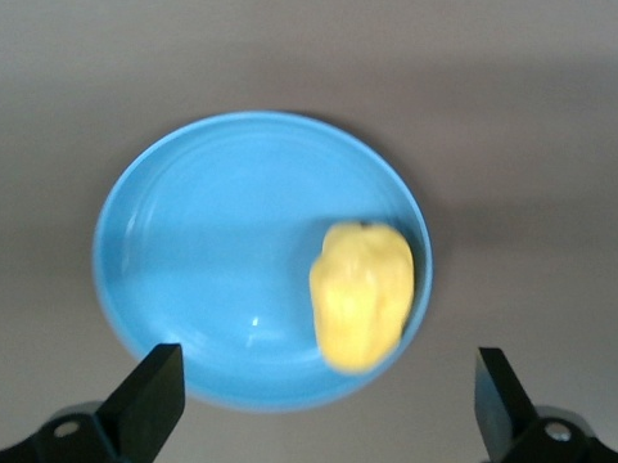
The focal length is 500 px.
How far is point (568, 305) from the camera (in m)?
0.34
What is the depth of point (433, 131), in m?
0.30
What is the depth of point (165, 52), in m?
0.28
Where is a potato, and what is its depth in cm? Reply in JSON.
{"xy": [361, 295], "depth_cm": 27.5}
